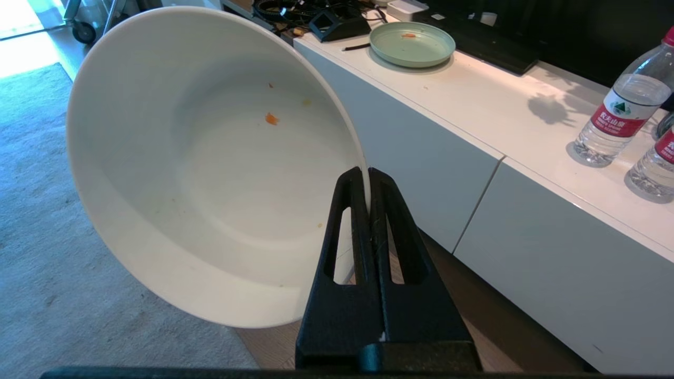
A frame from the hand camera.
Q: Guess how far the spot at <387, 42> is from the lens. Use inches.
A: 30.6
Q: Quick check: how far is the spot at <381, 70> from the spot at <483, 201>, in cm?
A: 33.7
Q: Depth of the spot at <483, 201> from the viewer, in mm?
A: 613
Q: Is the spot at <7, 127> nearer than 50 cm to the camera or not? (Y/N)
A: N
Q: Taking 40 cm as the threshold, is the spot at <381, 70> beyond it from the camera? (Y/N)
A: Y
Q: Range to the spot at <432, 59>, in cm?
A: 73.2
